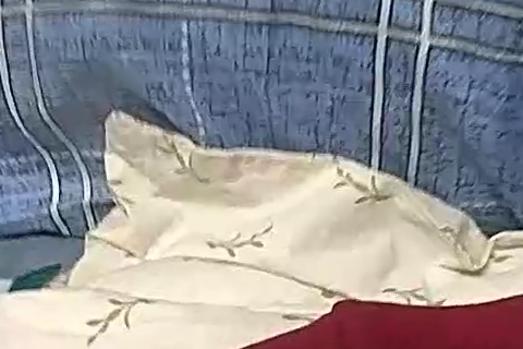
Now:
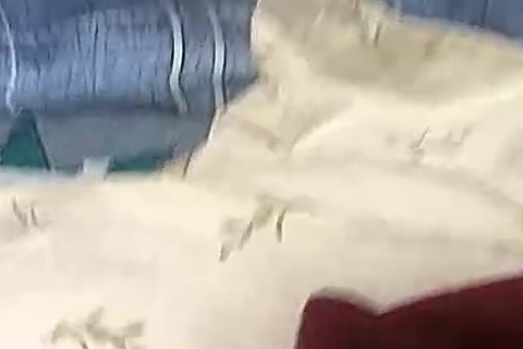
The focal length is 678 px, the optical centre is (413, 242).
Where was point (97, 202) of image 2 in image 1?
[1, 311]
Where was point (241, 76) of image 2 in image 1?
[104, 203]
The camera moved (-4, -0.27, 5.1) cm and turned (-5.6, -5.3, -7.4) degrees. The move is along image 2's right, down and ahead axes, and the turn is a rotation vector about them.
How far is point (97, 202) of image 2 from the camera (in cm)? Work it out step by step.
Match in image 1: (1, 311)
Lens distortion: too large to triangulate
Estimated depth ~ 14.5 cm
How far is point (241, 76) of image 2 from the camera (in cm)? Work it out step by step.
Match in image 1: (104, 203)
Lens distortion: too large to triangulate
Estimated depth ~ 17.9 cm
